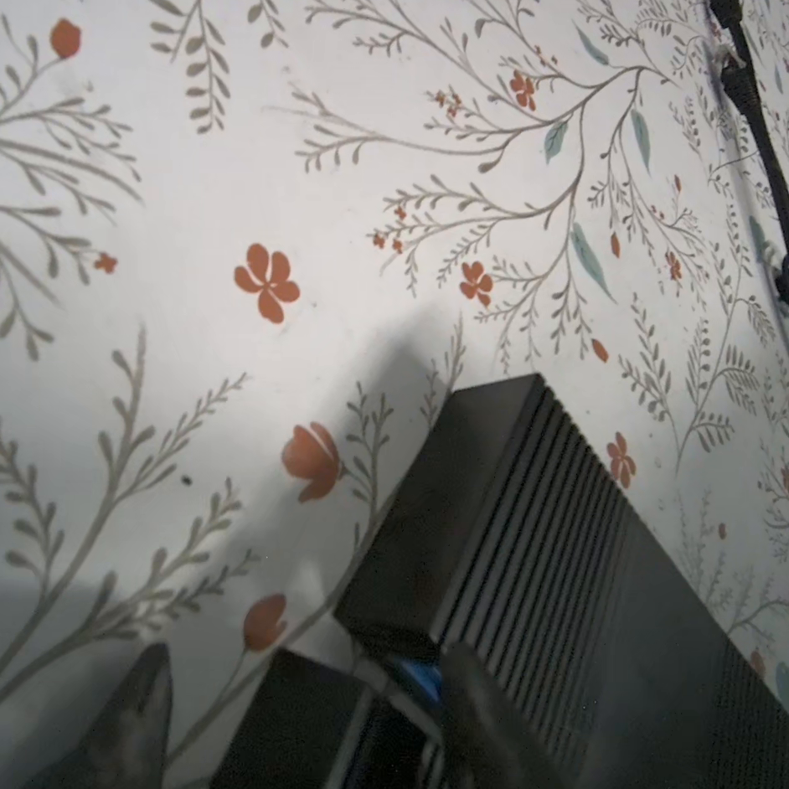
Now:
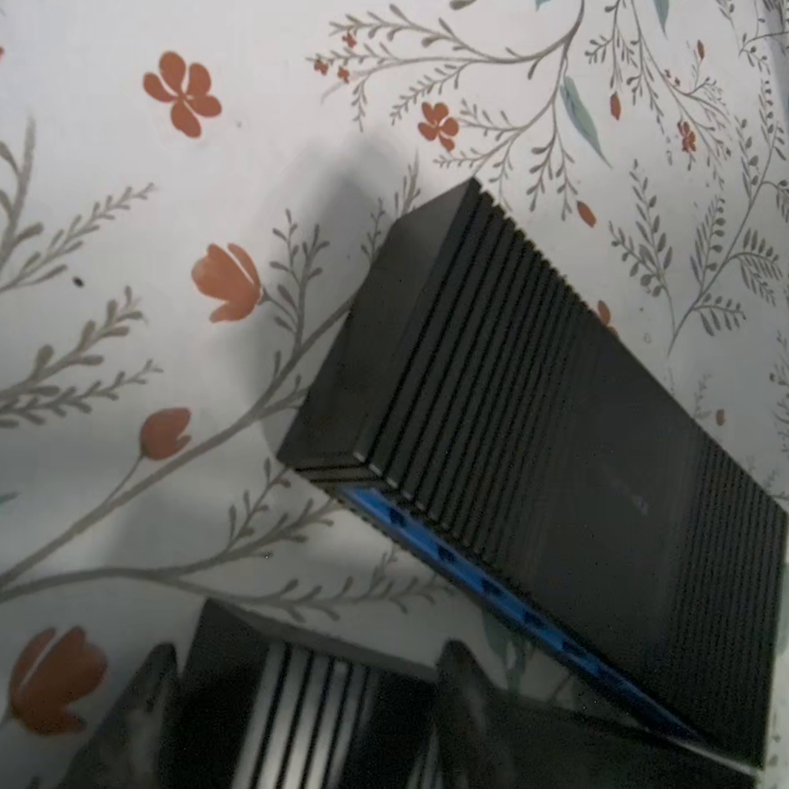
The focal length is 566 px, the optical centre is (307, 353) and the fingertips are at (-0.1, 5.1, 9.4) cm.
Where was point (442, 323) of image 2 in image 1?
[507, 513]
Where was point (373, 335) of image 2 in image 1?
[439, 504]
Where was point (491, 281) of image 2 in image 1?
[549, 473]
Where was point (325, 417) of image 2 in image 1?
[398, 588]
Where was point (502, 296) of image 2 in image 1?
[559, 487]
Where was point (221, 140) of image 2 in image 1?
[300, 322]
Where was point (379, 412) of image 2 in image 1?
[451, 596]
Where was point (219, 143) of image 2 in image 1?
[298, 326]
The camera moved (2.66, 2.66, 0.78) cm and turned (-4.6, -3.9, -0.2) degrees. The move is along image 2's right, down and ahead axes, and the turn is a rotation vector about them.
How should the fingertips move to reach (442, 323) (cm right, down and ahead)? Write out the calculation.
Same point in image 1: (507, 513)
Lens distortion: small, but non-square pixels can throw off triangulation
Depth ≈ 11.2 cm
Right of the camera = (x − centre x) × depth ÷ focal length = (442 − 307) × 11.2 ÷ 566 = 2.7 cm
Down from the camera = (y − centre y) × depth ÷ focal length = (323 − 353) × 11.2 ÷ 566 = -0.6 cm
From the fingertips = (right, down, depth) − fingertips = (2.7, -0.6, 11.2) − (-0.1, 5.1, 9.4) = (2.8, -5.7, 1.8) cm
If I closed now, would that point be between the fingertips? no
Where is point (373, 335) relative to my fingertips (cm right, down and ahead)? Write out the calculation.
Same point in image 1: (439, 504)
Lens distortion: small, but non-square pixels can throw off triangulation
Depth ≈ 11.6 cm
Right of the camera = (x − centre x) × depth ÷ focal length = (373 − 307) × 11.6 ÷ 566 = 1.4 cm
Down from the camera = (y − centre y) × depth ÷ focal length = (335 − 353) × 11.6 ÷ 566 = -0.4 cm
From the fingertips = (right, down, depth) − fingertips = (1.4, -0.4, 11.6) − (-0.1, 5.1, 9.4) = (1.5, -5.5, 2.2) cm
If I closed now, would that point be between the fingertips? no
